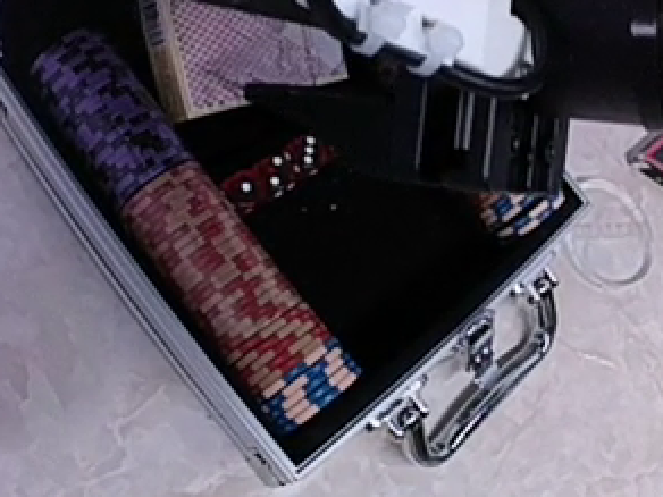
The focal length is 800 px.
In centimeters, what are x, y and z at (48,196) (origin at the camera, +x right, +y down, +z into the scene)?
(-11.6, -2.1, 31.6)

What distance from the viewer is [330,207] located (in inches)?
14.00

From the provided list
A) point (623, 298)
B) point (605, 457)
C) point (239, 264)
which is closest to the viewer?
point (239, 264)

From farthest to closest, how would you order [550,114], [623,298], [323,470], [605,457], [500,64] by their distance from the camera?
[623,298] → [605,457] → [323,470] → [550,114] → [500,64]

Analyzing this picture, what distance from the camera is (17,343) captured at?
0.958ft

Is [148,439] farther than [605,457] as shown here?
No

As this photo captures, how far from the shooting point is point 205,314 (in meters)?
0.289

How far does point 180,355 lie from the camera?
0.969 feet

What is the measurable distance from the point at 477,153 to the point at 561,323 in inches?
8.66

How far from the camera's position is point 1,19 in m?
0.291

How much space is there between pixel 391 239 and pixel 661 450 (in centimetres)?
18.3

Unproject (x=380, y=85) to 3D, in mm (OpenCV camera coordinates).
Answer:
(13, -43, 208)

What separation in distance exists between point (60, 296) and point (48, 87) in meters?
0.082

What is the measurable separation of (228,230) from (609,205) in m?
0.231

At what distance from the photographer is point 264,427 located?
0.288m

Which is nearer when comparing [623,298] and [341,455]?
[341,455]

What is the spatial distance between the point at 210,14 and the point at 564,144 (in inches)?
6.44

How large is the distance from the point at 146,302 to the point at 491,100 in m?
0.155

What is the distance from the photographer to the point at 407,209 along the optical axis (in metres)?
0.368

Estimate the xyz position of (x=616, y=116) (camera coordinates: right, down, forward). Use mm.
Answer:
(73, -33, 195)

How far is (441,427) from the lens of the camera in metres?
0.344

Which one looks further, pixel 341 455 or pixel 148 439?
pixel 341 455

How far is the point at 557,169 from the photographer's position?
0.731ft
